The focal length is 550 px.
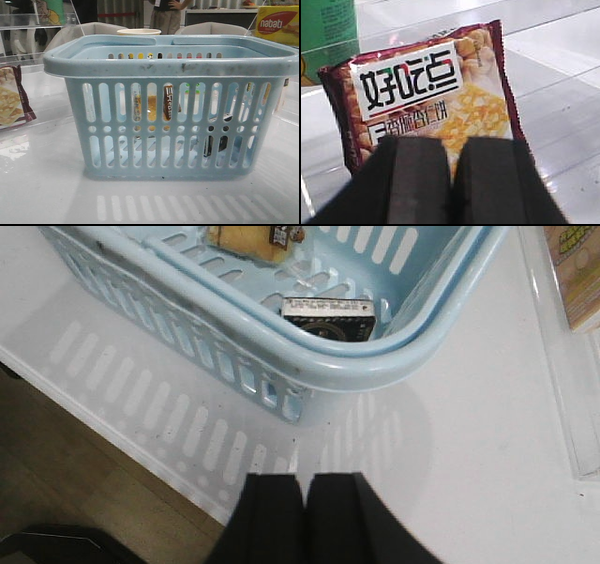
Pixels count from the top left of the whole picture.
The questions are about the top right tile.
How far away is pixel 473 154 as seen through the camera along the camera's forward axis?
10.7 cm

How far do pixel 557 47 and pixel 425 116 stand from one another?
363 millimetres

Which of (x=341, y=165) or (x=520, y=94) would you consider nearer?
(x=341, y=165)

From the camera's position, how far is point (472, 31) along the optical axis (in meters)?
0.40

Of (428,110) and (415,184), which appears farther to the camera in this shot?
(428,110)

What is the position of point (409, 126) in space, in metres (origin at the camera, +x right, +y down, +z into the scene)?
(-0.027, 0.009, 0.368)

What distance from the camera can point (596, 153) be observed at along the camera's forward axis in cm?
47.6

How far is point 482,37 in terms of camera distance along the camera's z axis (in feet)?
1.31

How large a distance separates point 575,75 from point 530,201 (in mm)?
538

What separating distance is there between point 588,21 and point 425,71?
0.47m

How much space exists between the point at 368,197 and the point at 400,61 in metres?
0.27

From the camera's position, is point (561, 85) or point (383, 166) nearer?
point (383, 166)

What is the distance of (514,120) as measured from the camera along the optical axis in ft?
1.40

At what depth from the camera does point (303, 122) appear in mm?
553

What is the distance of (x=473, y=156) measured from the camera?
0.348ft

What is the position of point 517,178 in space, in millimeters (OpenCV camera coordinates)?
(12, 12, 100)

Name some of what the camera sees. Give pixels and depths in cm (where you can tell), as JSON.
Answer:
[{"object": "maroon cracker bag", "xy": [425, 94], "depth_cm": 37.2}, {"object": "clear acrylic shelf", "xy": [482, 1]}]

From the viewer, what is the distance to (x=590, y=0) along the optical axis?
515mm
